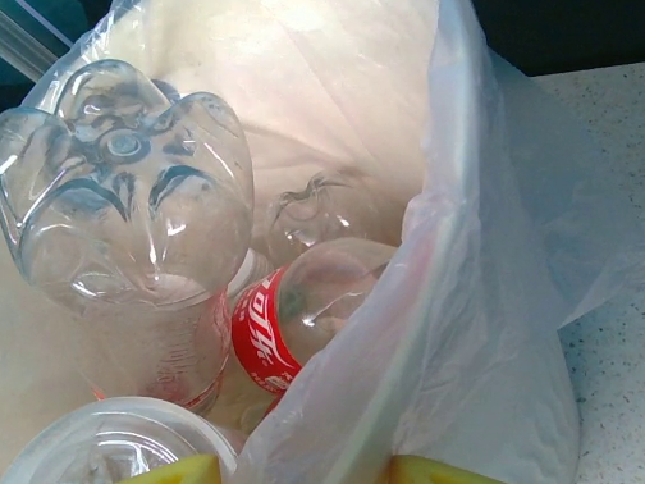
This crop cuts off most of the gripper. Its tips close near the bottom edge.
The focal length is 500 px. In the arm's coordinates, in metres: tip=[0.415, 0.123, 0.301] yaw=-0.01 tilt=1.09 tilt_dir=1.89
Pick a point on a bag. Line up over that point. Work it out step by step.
Bag: at (7, 347)
Spot straight below the gripper: (305, 480)
Error right in the image ~ -0.191 m
Error up in the image ~ 0.087 m
Image right, in the arm's axes = (cos(yaw), sin(yaw)) = (cos(-0.01), sin(-0.01)) = (1.000, -0.010)
Image up, in the arm's axes = (-sin(yaw), cos(yaw)) = (0.010, 1.000)
Move = error right * image right + error up * image up = -0.191 * (1.000, -0.010) + 0.087 * (0.010, 1.000) = (-0.190, 0.089) m
Goal = tip + move = (0.415, 0.123) + (-0.190, 0.089) = (0.225, 0.212) m
Length of the move = sqrt((-0.190)**2 + 0.089**2) = 0.210 m
Lined up to begin with (within 0.02 m)? 0.210 >= 0.02, so no
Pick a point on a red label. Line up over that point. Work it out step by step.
Red label: at (260, 330)
Spot straight below the gripper: (305, 480)
Error right in the image ~ -0.067 m
Error up in the image ~ 0.080 m
Image right, in the arm's axes = (cos(yaw), sin(yaw)) = (cos(-0.01), sin(-0.01)) = (1.000, -0.010)
Image up, in the arm's axes = (-sin(yaw), cos(yaw)) = (0.010, 1.000)
Move = error right * image right + error up * image up = -0.067 * (1.000, -0.010) + 0.080 * (0.010, 1.000) = (-0.066, 0.081) m
Goal = tip + move = (0.415, 0.123) + (-0.066, 0.081) = (0.349, 0.204) m
Length of the move = sqrt((-0.066)**2 + 0.081**2) = 0.104 m
Lined up to begin with (within 0.02 m)? 0.104 >= 0.02, so no
